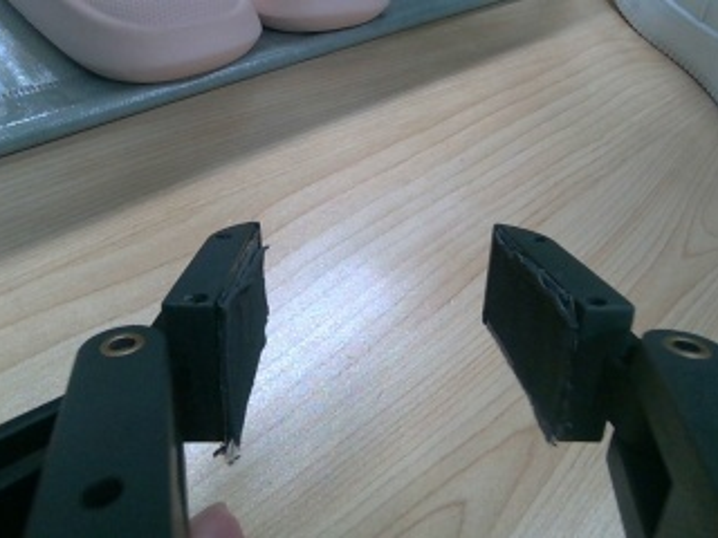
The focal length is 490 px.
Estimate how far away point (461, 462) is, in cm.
16.0
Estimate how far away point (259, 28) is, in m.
0.225
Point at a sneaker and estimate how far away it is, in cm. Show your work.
Location: (155, 39)
Opposite edges: (52, 41), (254, 41)
Size in the image = 254 - 52 = 202 px
Actual size ≈ 8.2 cm
Depth = focal length × actual size / size in the image = 490 × 8.2 / 202 = 19.9 cm
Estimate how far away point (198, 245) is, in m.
0.182
